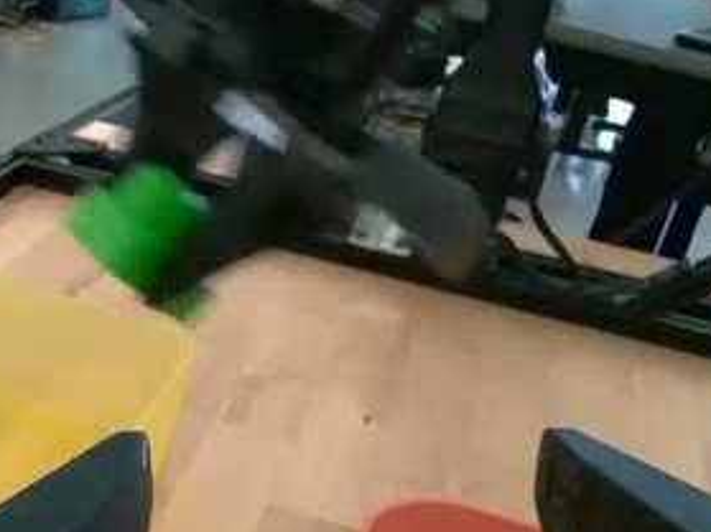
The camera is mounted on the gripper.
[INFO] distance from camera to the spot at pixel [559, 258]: 27.1 inches
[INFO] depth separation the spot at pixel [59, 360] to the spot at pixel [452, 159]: 7.7 inches
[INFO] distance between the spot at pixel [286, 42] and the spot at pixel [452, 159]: 14.7 inches
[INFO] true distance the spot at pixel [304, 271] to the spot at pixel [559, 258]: 8.2 inches
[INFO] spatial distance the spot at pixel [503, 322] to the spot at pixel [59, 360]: 13.1 inches
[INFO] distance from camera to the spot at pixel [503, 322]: 24.5 inches
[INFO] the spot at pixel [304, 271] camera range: 24.9 inches
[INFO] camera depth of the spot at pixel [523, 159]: 23.8 inches
